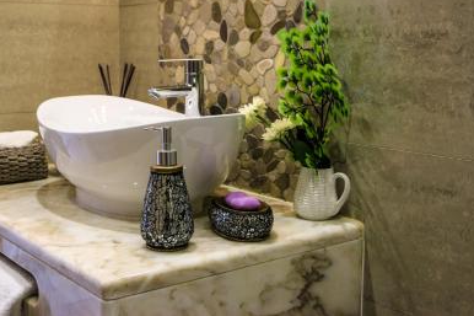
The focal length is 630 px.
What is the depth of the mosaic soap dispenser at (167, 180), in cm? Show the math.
Edges: (167, 126), (167, 249)
Physical size ≈ 21.7 cm
Size in pixels = 249 − 126 = 123 px
Depth = focal length × physical size ÷ size in pixels = 630 × 21.7 ÷ 123 = 111.1 cm
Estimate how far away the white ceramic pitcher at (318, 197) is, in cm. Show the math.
Edges: (294, 193), (349, 193)
Physical size ≈ 11.5 cm
Size in pixels = 349 − 294 = 55 px
Depth = focal length × physical size ÷ size in pixels = 630 × 11.5 ÷ 55 = 131.7 cm
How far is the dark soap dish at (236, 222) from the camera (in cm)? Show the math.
Edges: (207, 214), (273, 222)
Physical size ≈ 12.3 cm
Size in pixels = √((273 − 207)² + (222 − 214)²) = 66 px
Depth = focal length × physical size ÷ size in pixels = 630 × 12.3 ÷ 66 = 117.4 cm
